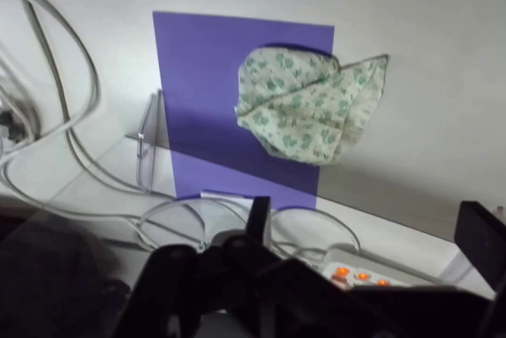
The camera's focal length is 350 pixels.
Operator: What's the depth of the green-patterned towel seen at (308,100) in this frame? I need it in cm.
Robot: 50.7 cm.
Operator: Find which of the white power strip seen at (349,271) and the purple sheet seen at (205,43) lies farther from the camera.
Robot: The white power strip.
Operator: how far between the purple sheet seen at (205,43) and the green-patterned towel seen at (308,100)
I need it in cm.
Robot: 17.2 cm.
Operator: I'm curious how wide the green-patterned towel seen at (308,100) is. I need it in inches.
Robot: 8.1 in.
